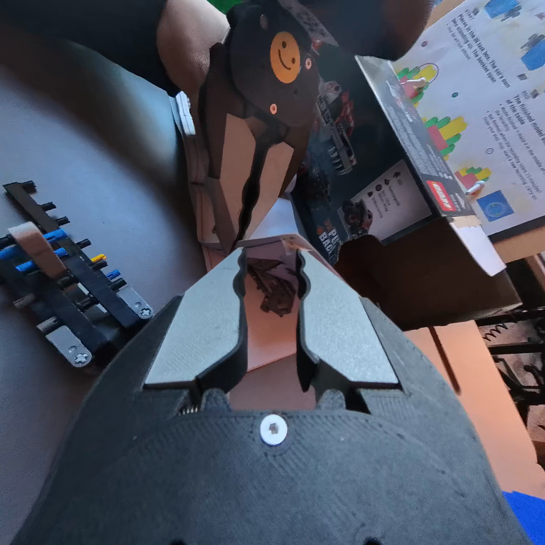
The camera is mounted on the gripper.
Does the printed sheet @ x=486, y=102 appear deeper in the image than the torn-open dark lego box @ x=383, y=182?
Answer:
Yes.
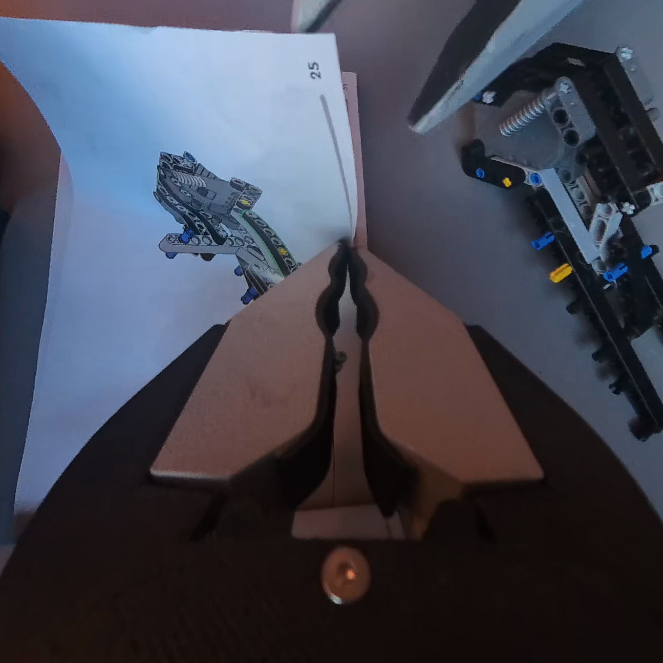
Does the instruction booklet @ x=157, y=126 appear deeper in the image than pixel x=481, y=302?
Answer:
No.
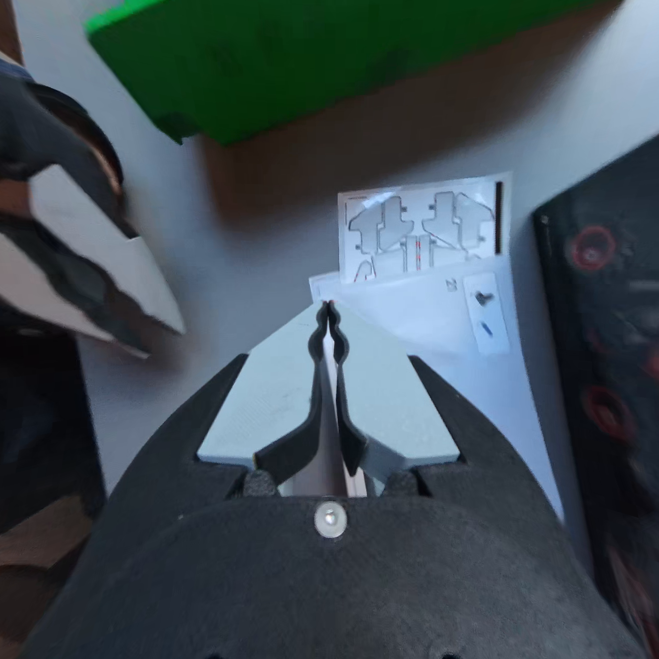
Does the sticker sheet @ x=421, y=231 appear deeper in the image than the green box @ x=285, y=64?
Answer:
Yes.
